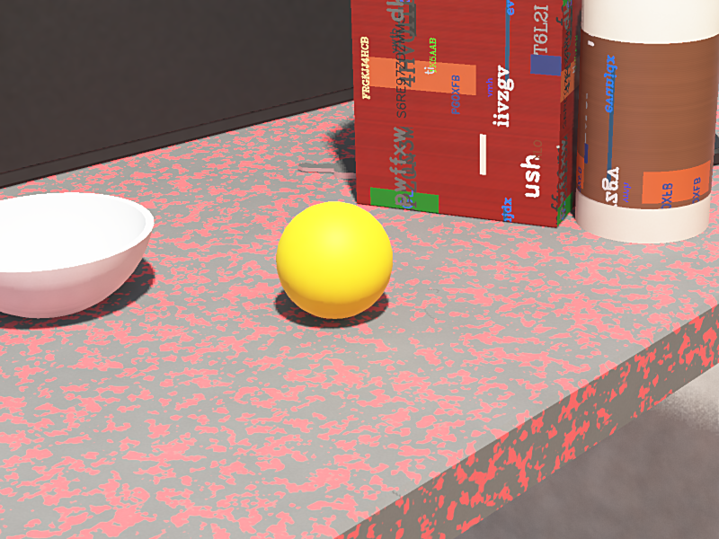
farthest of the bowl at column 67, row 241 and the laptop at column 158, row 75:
the laptop
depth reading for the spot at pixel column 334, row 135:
29.5 inches
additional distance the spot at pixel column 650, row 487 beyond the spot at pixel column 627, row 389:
31.9 inches
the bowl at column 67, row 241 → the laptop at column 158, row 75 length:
6.1 inches
